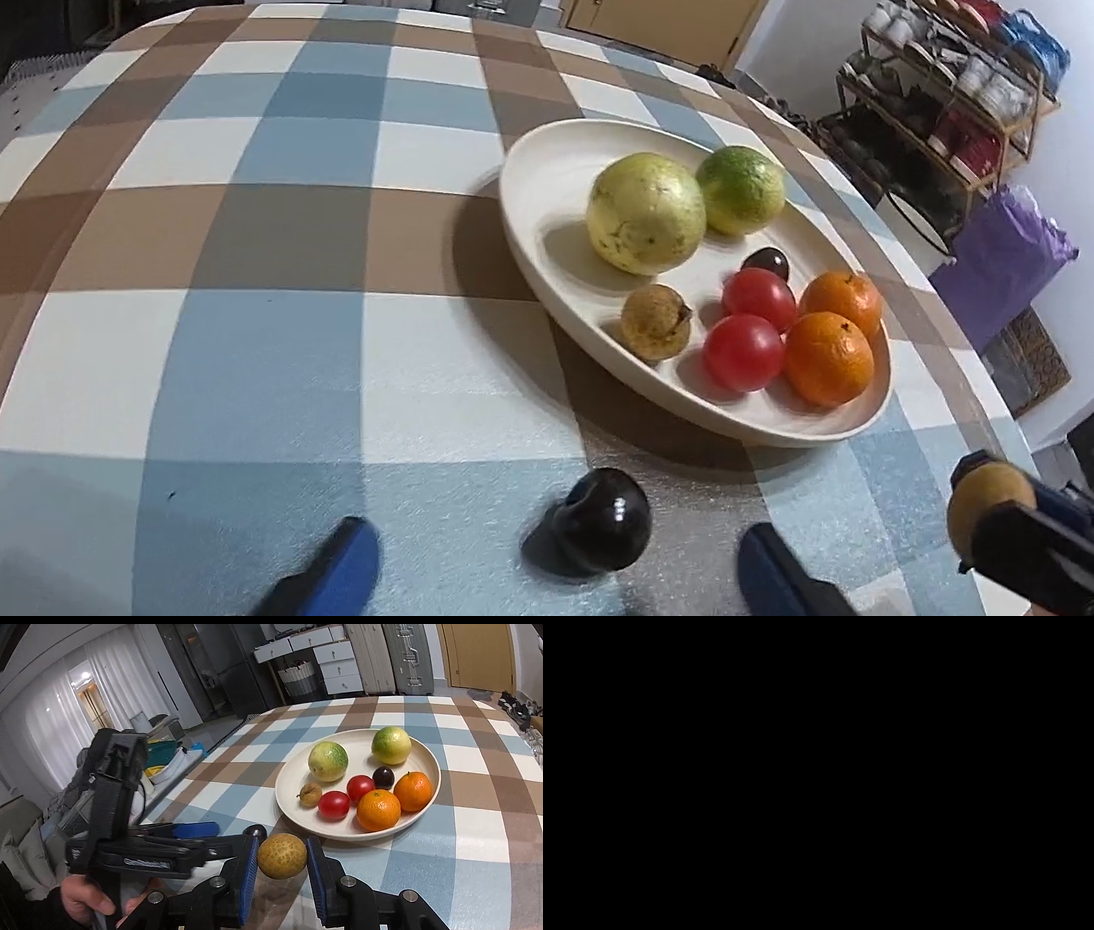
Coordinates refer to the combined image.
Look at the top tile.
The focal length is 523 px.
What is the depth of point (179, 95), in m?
0.208
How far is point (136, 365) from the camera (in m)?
0.123
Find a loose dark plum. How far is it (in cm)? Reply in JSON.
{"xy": [603, 518], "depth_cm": 12.5}
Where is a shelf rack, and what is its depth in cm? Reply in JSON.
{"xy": [945, 90], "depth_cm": 106.4}
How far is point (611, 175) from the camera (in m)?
0.185
